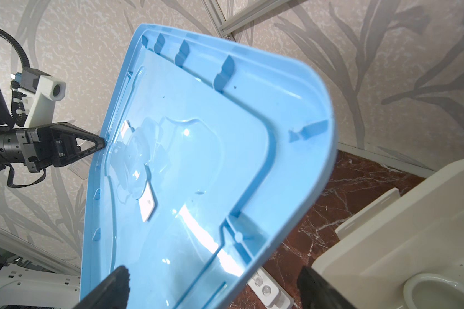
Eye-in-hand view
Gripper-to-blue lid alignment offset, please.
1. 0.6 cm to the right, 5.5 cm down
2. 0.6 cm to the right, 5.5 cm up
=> 2
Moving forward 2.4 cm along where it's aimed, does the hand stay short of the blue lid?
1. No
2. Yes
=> 2
